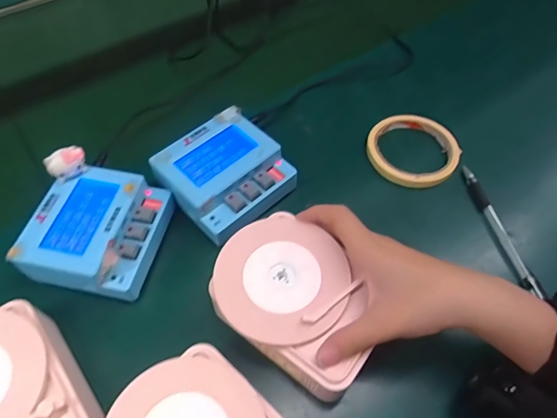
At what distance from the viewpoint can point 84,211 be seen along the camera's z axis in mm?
350

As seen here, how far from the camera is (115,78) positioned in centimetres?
59.9

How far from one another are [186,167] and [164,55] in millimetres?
268

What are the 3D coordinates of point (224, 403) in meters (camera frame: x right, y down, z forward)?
(-0.035, 0.124, 0.263)

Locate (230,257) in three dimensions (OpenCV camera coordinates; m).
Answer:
(-0.038, 0.038, 0.318)

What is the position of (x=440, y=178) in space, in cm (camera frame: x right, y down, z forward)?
(15.8, -2.9, 40.3)

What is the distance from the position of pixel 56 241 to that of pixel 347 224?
23.4cm

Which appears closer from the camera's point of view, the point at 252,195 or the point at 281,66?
the point at 252,195

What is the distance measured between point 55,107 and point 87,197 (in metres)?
0.339

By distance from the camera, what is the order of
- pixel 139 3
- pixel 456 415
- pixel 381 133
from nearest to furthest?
pixel 456 415 → pixel 381 133 → pixel 139 3

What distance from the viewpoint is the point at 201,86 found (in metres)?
0.581

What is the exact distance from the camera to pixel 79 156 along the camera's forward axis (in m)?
0.357

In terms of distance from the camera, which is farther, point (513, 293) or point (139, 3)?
point (139, 3)

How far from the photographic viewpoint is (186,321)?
34.7 cm

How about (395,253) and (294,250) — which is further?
(294,250)

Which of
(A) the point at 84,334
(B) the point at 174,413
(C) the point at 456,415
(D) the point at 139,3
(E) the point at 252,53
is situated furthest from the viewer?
(D) the point at 139,3

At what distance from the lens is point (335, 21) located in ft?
2.006

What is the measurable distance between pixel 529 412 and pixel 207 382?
0.208 meters

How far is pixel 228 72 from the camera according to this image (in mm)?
587

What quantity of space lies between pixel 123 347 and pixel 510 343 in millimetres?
283

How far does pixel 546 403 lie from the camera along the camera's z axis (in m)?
0.263

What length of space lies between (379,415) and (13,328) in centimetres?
26.9

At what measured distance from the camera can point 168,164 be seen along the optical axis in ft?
1.235
